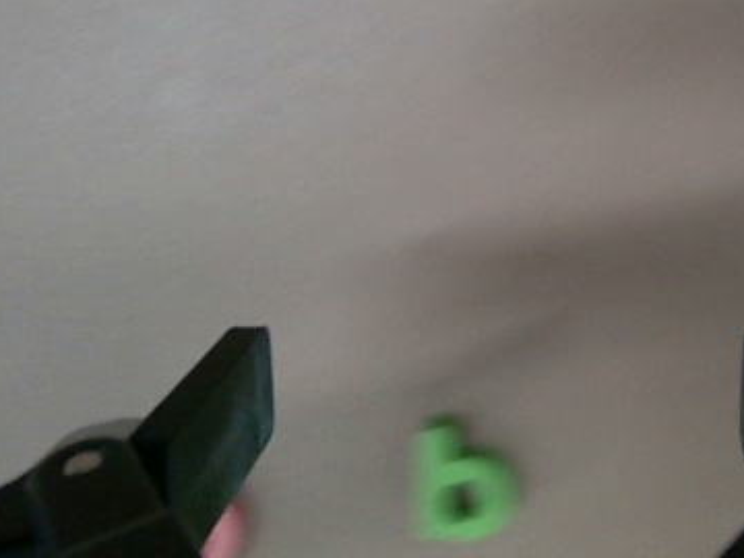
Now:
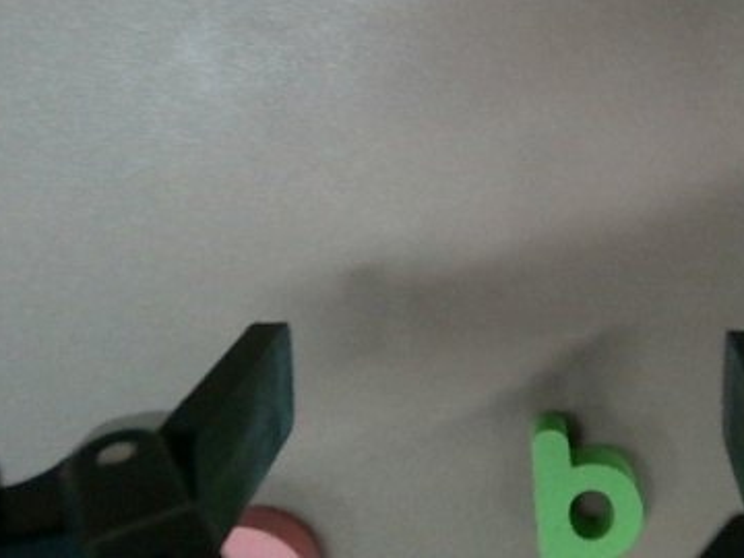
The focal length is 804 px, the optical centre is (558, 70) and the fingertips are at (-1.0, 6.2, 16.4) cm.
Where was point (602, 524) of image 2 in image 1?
[473, 512]
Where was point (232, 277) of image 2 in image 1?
[200, 278]
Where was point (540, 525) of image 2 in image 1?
[413, 510]
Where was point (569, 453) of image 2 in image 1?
[453, 448]
